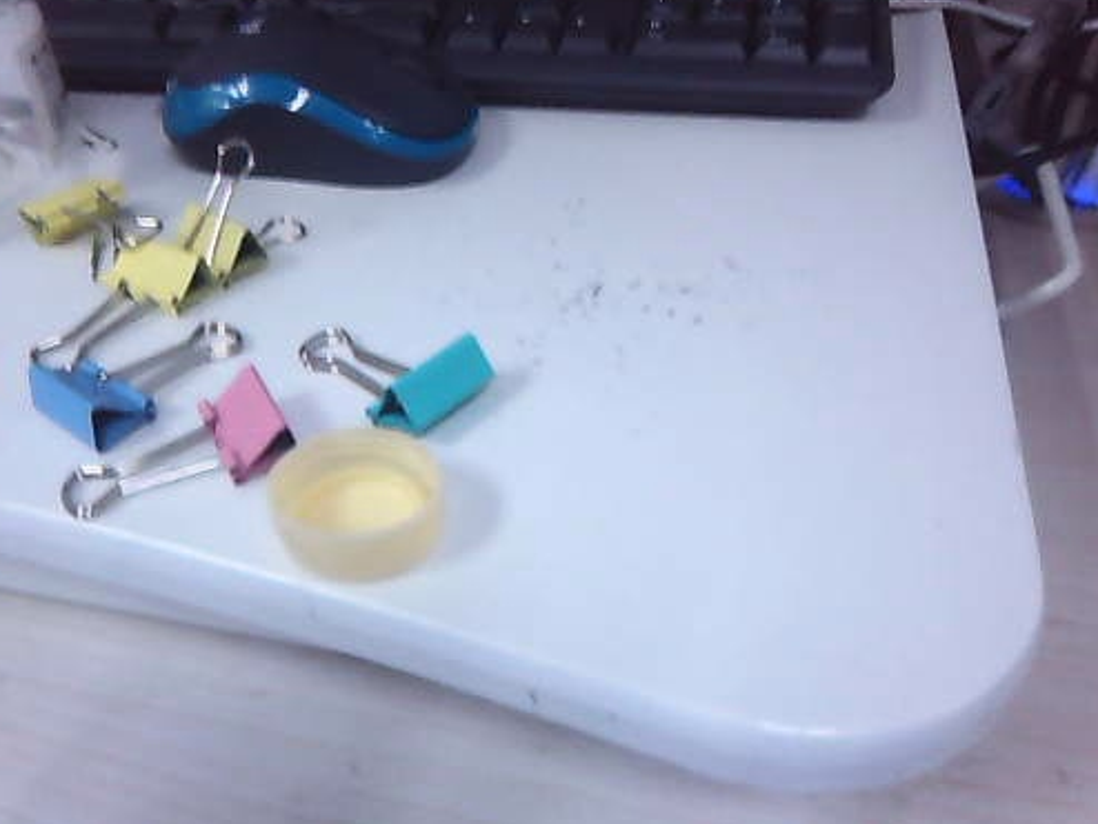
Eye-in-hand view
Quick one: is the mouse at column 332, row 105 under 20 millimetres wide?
No
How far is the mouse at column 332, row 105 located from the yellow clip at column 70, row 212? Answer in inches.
3.1
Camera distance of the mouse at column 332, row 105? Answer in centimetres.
29.2
